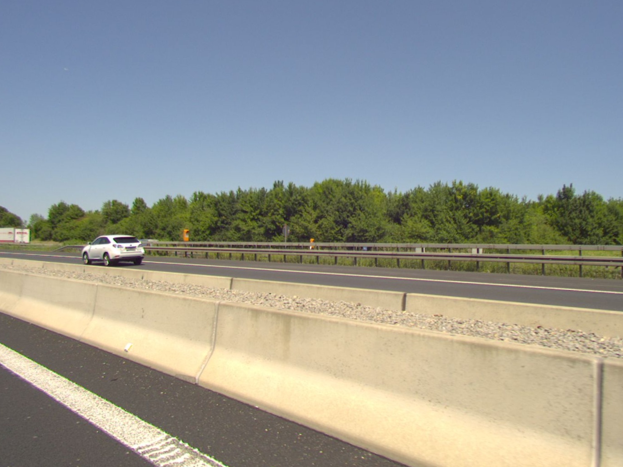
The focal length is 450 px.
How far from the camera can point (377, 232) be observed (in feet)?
229

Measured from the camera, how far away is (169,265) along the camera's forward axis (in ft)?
87.9

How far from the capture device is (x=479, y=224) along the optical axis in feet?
223

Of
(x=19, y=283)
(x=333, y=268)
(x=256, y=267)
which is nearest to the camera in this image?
(x=19, y=283)

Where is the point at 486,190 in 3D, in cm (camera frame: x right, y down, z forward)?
(2872, -686, 7321)

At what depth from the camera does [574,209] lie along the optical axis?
2481 inches

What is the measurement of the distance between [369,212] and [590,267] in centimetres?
5281

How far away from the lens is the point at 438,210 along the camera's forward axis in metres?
66.0

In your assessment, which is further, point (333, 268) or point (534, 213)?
point (534, 213)

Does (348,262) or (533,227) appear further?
(533,227)

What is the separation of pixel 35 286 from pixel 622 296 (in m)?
13.0

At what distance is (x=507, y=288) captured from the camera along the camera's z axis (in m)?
12.8

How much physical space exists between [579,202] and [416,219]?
23.2 m

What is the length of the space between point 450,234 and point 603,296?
176 ft

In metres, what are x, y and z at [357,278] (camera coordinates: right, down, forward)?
(1.69, 1.62, 16.71)

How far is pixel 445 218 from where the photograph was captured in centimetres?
6603

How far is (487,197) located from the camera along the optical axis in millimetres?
64590

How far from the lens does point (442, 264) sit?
69.1 feet

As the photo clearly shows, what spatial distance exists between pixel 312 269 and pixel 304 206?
54147mm

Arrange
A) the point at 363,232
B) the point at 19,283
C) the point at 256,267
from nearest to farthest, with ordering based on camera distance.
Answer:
the point at 19,283, the point at 256,267, the point at 363,232

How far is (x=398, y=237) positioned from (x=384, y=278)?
172 ft

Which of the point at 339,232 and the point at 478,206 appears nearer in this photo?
the point at 478,206

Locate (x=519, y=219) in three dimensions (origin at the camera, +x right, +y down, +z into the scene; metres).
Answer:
(30.23, -1.96, 64.61)
